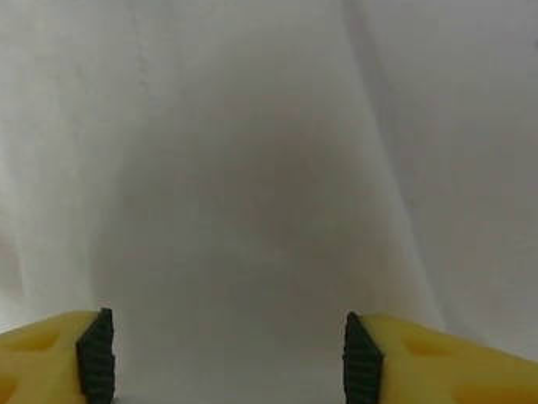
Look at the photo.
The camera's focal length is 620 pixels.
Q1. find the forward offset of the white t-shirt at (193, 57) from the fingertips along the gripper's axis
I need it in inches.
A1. Along the tool axis, the white t-shirt at (193, 57) sits beyond the tool tip by 1.3 in.

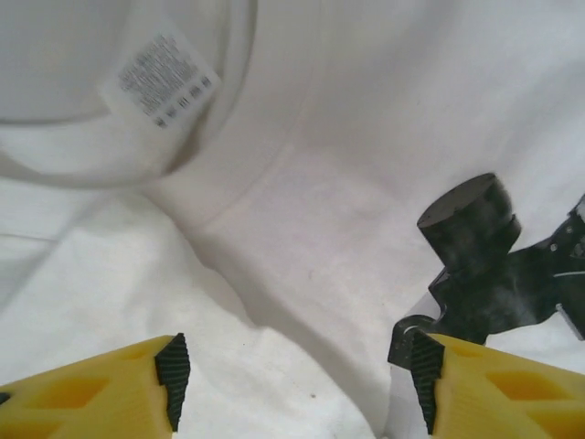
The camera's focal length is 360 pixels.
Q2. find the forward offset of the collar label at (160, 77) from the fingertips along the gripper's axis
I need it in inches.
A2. Along the tool axis, the collar label at (160, 77) sits beyond the tool tip by 2.8 in.

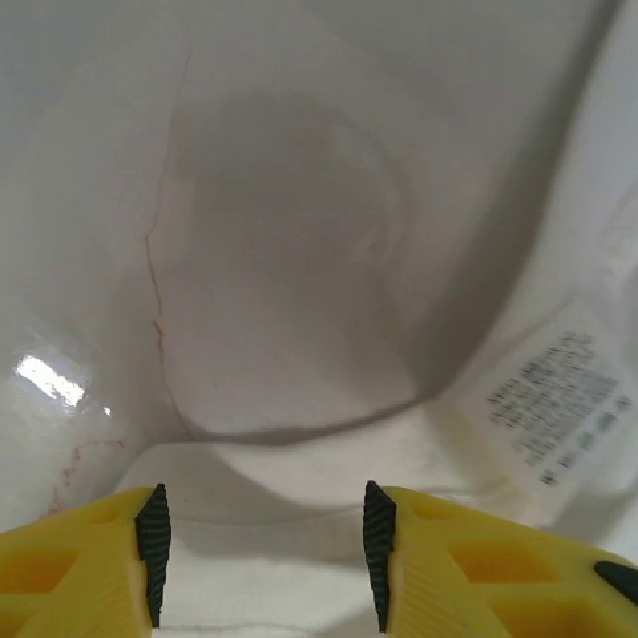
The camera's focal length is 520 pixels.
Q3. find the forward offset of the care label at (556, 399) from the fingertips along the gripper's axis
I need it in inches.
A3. Along the tool axis, the care label at (556, 399) sits beyond the tool tip by 1.0 in.

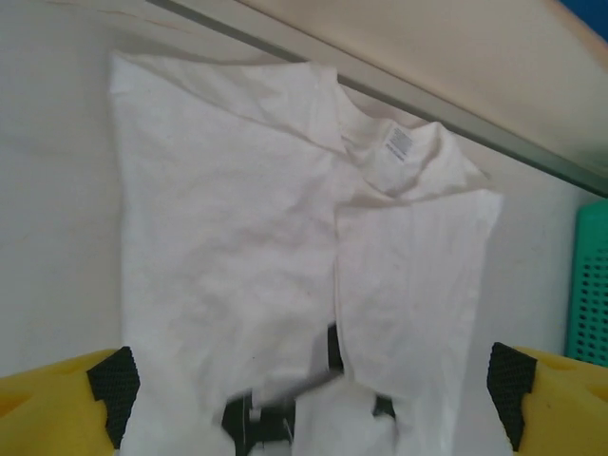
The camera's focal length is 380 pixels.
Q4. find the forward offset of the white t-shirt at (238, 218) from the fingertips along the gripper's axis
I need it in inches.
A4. Along the tool axis, the white t-shirt at (238, 218) sits beyond the tool tip by 6.9 in.

